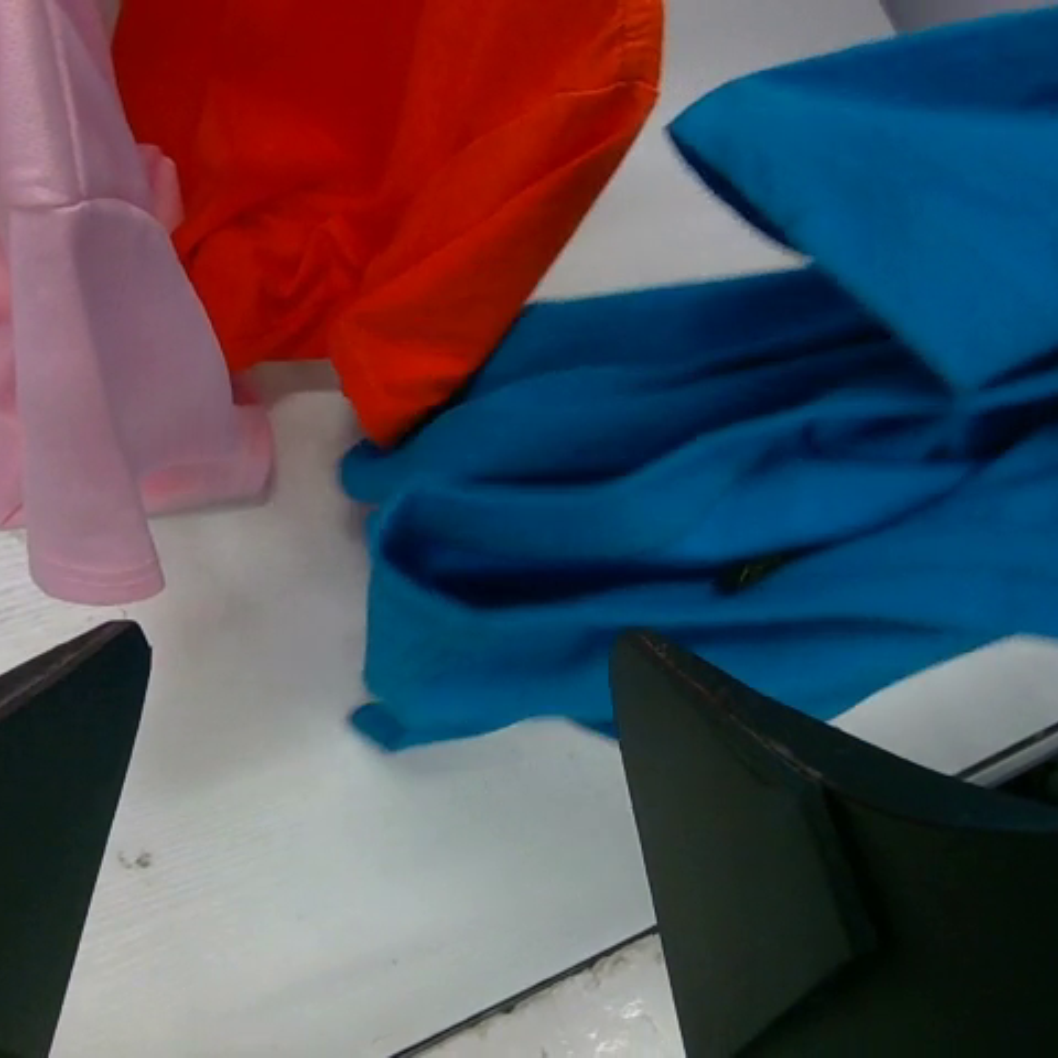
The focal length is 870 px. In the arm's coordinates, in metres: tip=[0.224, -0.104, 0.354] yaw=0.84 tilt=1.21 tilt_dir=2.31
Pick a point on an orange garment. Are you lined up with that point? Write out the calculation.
Orange garment: at (393, 164)
Going straight down, the gripper lands at: (230, 765)
Gap right in the picture ≈ 0.045 m
Gap up in the picture ≈ 0.270 m
Picture right, in the arm's axes = (cos(yaw), sin(yaw)) = (cos(0.84), sin(0.84)) = (0.667, 0.745)
Picture up, in the arm's axes = (-sin(yaw), cos(yaw)) = (-0.745, 0.667)
Move = gap right × picture right + gap up × picture up = 0.045 × (0.667, 0.745) + 0.270 × (-0.745, 0.667) = (-0.171, 0.214) m
Goal = tip + move = (0.224, -0.104) + (-0.171, 0.214) = (0.053, 0.110) m
Length of the move = √((-0.171)² + 0.214²) = 0.274 m
Lined up (within 0.02 m)? 0.274 ≥ 0.02, so no
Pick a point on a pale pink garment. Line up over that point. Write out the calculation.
Pale pink garment: at (78, 362)
Going straight down, the gripper lands at: (230, 765)
Gap right in the picture ≈ -0.065 m
Gap up in the picture ≈ 0.083 m
Picture right, in the arm's axes = (cos(yaw), sin(yaw)) = (cos(0.84), sin(0.84)) = (0.667, 0.745)
Picture up, in the arm's axes = (-sin(yaw), cos(yaw)) = (-0.745, 0.667)
Move = gap right × picture right + gap up × picture up = -0.065 × (0.667, 0.745) + 0.083 × (-0.745, 0.667) = (-0.105, 0.007) m
Goal = tip + move = (0.224, -0.104) + (-0.105, 0.007) = (0.119, -0.097) m
Length of the move = √((-0.105)² + 0.007²) = 0.105 m
Already lined up (within 0.02 m)? 0.105 ≥ 0.02, so no
